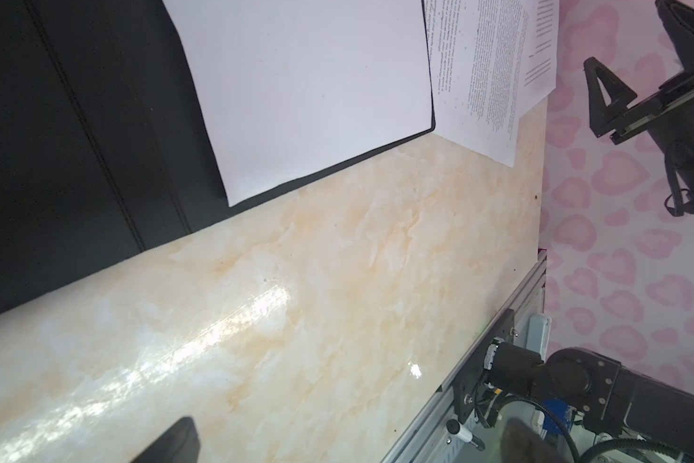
> Left or right of the gripper: the sheet at pixel (306,47)?
Left, I think.
> I need the approach-axis distance from the fingertips to the sheet at pixel (306,47). A rough figure will do.
Roughly 15 centimetres.
> Please report the up or down distance, in the wrist camera image, between the gripper's pointing line and the sheet at pixel (306,47). A rough figure will do.
A correction of 11 centimetres up.
